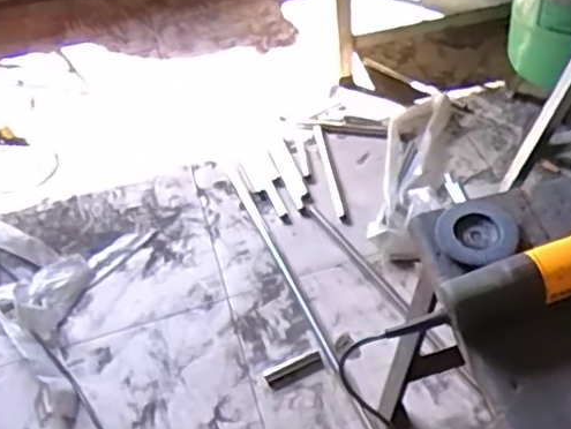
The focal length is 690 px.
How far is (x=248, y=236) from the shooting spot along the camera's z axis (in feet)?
4.38

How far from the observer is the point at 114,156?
147.4 centimetres

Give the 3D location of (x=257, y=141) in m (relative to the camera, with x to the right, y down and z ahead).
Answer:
(-0.058, -0.157, 1.478)

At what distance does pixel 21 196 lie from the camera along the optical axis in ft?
4.69

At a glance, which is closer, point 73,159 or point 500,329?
point 500,329

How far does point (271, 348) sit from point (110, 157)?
559 mm

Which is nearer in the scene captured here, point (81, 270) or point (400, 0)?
point (81, 270)

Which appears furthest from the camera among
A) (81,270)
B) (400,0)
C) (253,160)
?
(400,0)

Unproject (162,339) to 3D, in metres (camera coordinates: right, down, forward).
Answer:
(-0.206, 0.210, 1.206)

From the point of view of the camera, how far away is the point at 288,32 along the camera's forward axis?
65.84 inches

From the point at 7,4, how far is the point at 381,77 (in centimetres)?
94.4

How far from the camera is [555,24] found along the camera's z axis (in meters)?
1.24

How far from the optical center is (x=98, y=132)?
1.50m

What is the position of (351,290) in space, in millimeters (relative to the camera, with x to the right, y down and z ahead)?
(118, 134, 1233)

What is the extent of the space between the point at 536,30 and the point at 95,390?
1042mm

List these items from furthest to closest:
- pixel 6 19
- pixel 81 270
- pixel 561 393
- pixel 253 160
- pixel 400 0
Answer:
pixel 6 19
pixel 400 0
pixel 253 160
pixel 81 270
pixel 561 393

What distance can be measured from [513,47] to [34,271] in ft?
3.38

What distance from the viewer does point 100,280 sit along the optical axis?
1288 mm

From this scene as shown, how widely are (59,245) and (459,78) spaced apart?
3.056 ft

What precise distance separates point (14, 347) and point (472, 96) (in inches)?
41.13

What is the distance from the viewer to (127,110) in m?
1.68

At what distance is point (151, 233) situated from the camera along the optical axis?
1352 mm
